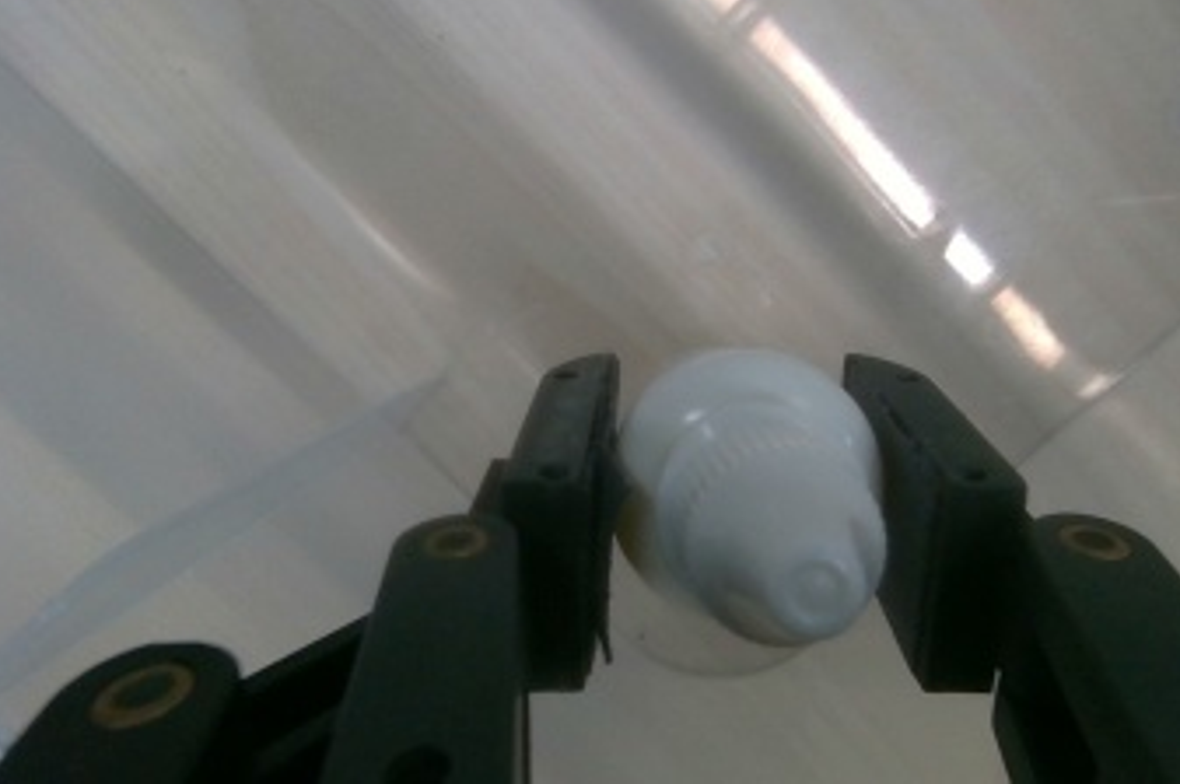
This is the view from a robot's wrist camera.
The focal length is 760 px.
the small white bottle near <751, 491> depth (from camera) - 0.072 metres
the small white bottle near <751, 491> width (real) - 0.027 metres
